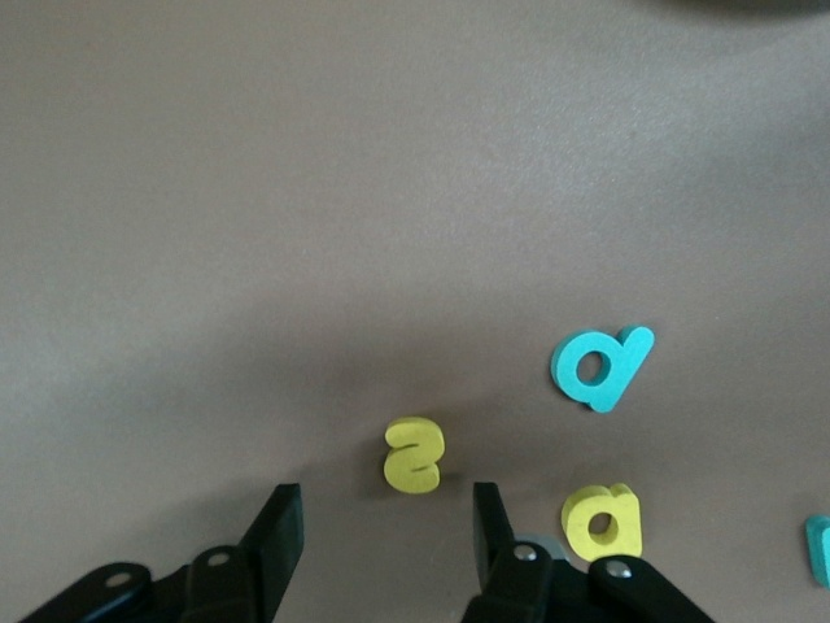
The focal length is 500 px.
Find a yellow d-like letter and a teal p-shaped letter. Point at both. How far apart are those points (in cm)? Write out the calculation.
Yellow d-like letter: pixel (594, 500), depth ≈ 16.9 cm
Teal p-shaped letter: pixel (624, 353), depth ≈ 16.4 cm
Gap in the image plane ≈ 5.1 cm
Depth gap = 16.9 - 16.4 = 0.5 cm
Straight-line distance = √(gap in the image plane² + depth gap²) = √(5.1² + 0.5²) = 5.1 cm
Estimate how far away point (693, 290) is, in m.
0.17
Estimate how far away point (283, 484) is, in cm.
17.8
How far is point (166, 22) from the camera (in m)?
0.17
